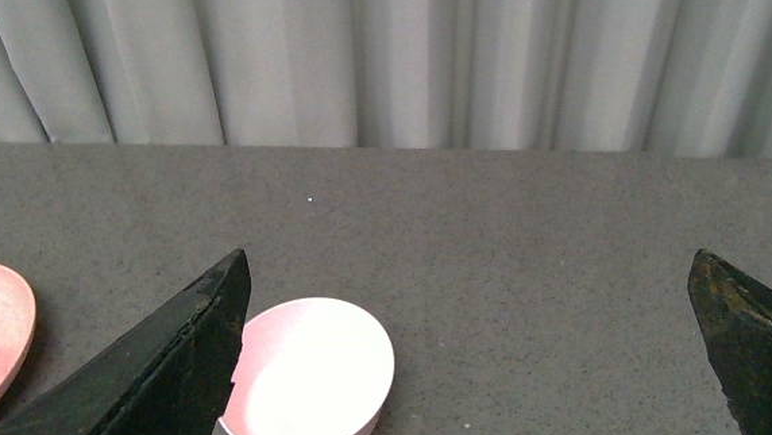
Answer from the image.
Would you say the end effector should go up or down, in its camera view, to point directly at the bowl at (313, 373)? Answer: down
Check: the bowl at (313, 373) lies to the left of the end effector? Answer: yes
What is the remaining forward travel for the fingers to reach the bowl at (313, 373) (centimetres)? Answer: ~19.7cm
